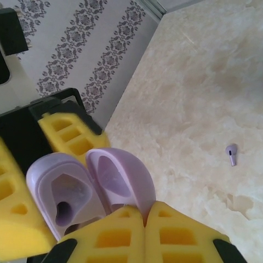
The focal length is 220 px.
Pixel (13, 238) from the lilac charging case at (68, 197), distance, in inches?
approximately 1.0 in
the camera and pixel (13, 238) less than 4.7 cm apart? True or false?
false
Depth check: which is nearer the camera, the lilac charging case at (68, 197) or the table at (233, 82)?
the lilac charging case
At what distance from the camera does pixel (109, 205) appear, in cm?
approximately 9.1 cm
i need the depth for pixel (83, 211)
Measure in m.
approximately 0.086 m
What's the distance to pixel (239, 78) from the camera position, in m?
approximately 0.378 m
